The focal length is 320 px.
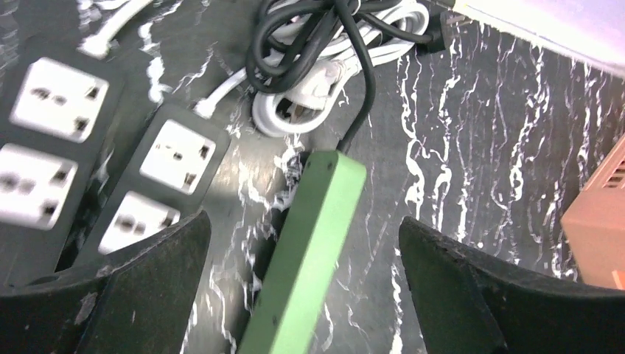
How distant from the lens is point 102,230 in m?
0.183

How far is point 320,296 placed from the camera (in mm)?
228

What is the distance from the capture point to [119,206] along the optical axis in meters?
0.186

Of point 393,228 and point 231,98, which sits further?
point 393,228

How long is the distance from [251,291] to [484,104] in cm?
32.7

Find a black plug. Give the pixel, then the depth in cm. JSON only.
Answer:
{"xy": [435, 33], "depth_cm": 31.0}

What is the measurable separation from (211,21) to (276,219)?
0.159 meters

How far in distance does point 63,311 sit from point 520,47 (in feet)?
1.626

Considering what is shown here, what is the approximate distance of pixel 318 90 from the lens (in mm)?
225

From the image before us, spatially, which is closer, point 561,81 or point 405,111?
point 405,111

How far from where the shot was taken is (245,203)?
25.0 centimetres

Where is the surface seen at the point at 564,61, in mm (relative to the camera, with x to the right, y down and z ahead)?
(355, -163, 434)

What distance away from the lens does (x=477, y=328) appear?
3.15 inches

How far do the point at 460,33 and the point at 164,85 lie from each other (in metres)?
0.310

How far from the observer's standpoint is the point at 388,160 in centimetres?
30.9

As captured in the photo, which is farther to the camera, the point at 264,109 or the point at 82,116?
the point at 264,109

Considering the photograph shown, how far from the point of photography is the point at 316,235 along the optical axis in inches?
8.71

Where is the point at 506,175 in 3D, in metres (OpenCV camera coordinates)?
(0.246, -0.005, 0.389)
